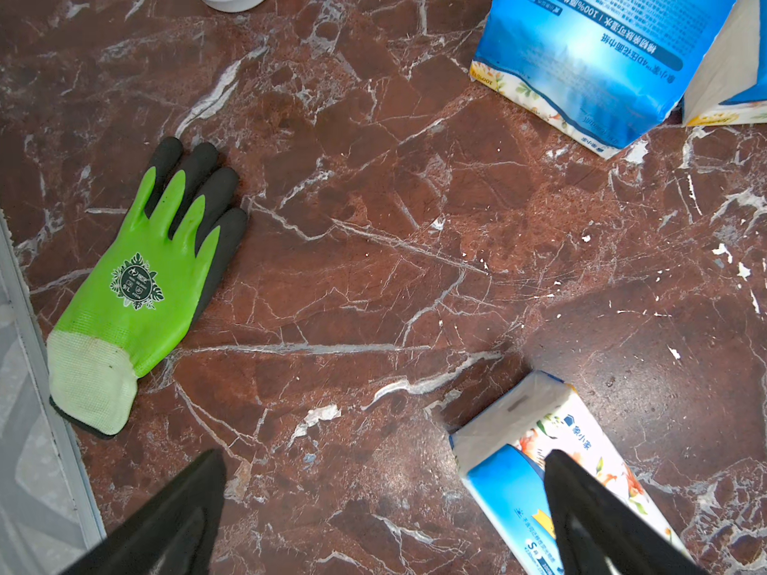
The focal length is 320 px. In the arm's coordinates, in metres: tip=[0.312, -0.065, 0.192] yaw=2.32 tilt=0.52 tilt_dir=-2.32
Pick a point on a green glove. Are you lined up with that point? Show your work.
Green glove: at (145, 294)
Going straight down, the gripper lands at: (396, 360)
Error right in the image ≈ -0.211 m
Error up in the image ≈ 0.053 m
Image right, in the arm's axes = (cos(yaw), sin(yaw)) = (cos(2.32), sin(2.32)) = (-0.681, 0.732)
Image up, in the arm's axes = (-sin(yaw), cos(yaw)) = (-0.732, -0.681)
Move = error right × image right + error up × image up = -0.211 × (-0.681, 0.732) + 0.053 × (-0.732, -0.681) = (0.105, -0.191) m
New position = tip + move = (0.312, -0.065) + (0.105, -0.191) = (0.417, -0.256) m
Length of the move = √(0.105² + (-0.191)²) = 0.218 m
Lined up (within 0.02 m)? 0.218 ≥ 0.02, so no
